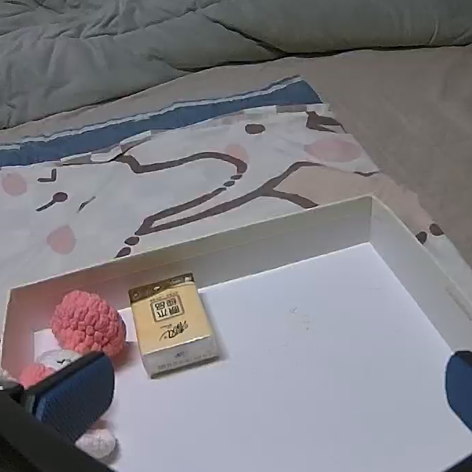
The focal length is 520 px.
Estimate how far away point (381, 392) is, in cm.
33.6
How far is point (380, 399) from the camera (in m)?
0.331
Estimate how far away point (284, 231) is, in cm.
42.3
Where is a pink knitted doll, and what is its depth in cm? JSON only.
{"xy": [86, 323], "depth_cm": 33.3}
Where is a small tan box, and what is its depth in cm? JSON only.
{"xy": [175, 336], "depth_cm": 34.7}
